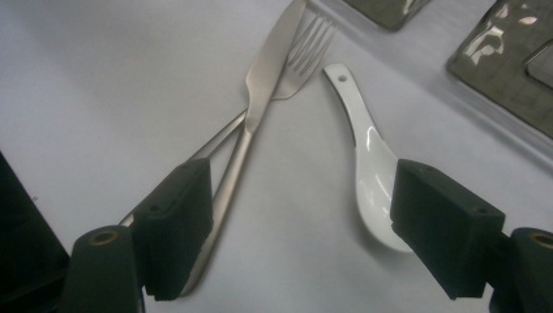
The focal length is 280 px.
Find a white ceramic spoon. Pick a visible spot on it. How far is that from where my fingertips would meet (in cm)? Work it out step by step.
Where the fingertips would meet: pixel (298, 173), depth ≈ 11.2 cm
White ceramic spoon: pixel (374, 157), depth ≈ 17.2 cm
Forward = object depth - fingertip depth = 17.2 - 11.2 = 6.0 cm
Right of the fingertips ≈ 5.1 cm
Down from the fingertips ≈ -0.6 cm
Total distance = sqrt(forward^2 + right^2 + down^2) = sqrt(6.0^2 + 5.1^2 + (-0.6)^2) = 7.9 cm
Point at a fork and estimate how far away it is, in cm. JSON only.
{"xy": [309, 48], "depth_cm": 20.9}
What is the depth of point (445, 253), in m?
0.074
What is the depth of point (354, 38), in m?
0.215
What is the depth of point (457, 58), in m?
0.201
